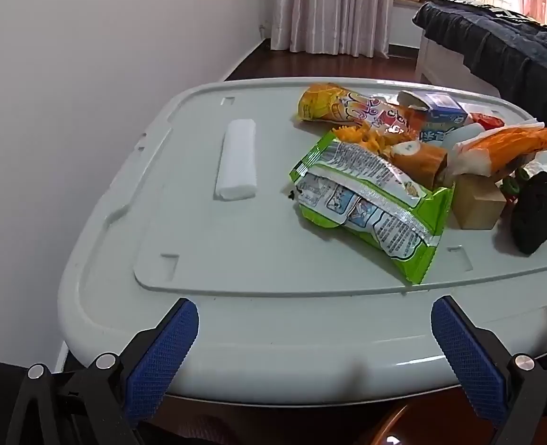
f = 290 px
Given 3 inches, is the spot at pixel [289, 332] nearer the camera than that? No.
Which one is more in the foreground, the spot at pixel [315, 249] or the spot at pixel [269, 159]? spot at pixel [315, 249]
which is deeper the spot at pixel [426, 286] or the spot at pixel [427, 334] spot at pixel [426, 286]
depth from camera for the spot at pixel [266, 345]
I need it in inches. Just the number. 6.5
